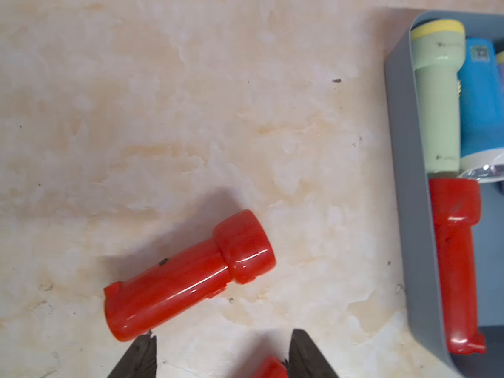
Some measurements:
> For alignment with the red flashlight near (235, 255), what lateral step should the arm take? Give it in inches. Use a full sentence.
Seen from the wrist camera, the red flashlight near (235, 255) is offset from the fingertips by 0.5 in to the right.
> How far is the red flashlight near (235, 255) from where the picture was taken? Give it in inches. Use a full sentence.
The red flashlight near (235, 255) lies at roughly 7.5 in from the camera.
